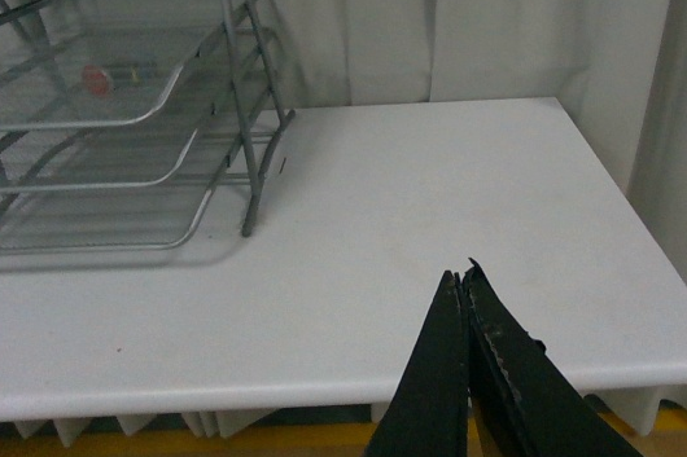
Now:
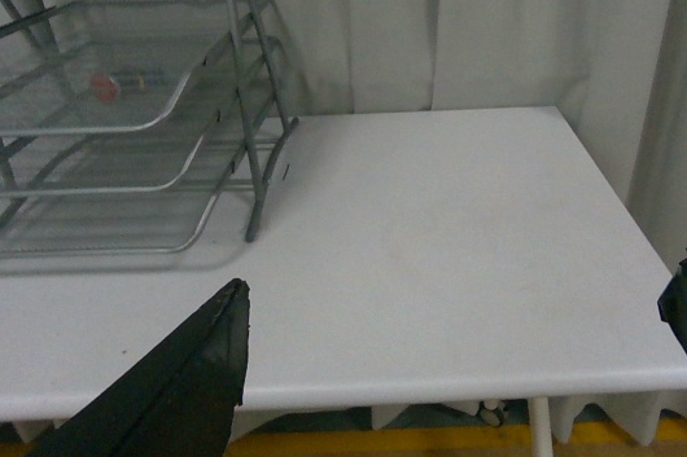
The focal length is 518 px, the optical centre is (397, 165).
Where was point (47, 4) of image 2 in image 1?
out of view
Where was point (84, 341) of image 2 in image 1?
[79, 339]
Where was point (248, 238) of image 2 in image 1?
[244, 233]
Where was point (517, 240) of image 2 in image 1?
[518, 233]
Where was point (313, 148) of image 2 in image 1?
[309, 141]
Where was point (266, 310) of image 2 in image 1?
[263, 306]
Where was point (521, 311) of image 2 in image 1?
[522, 306]
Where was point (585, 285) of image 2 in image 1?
[586, 279]
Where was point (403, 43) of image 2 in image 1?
[401, 34]
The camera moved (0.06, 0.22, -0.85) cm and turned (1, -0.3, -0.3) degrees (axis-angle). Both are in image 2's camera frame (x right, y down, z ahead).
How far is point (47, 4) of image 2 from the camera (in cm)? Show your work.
In image 1: out of view, so can't triangulate
Estimated depth ≈ 64.0 cm
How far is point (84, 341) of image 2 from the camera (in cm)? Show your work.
In image 1: (79, 339)
Lens distortion: small
Without the rotation = (79, 339) rotated by (-1, 0.3, 0.3) degrees = (80, 347)
Disparity in y = 347 - 341 = 6 px, too small to triangulate
Estimated depth ≈ 42.9 cm
